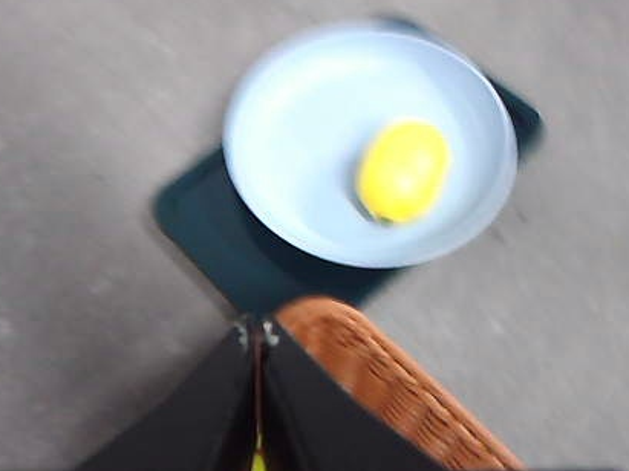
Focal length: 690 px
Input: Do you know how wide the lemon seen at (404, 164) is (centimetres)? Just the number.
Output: 5.6
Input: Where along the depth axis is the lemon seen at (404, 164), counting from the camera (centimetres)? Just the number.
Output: 46.0
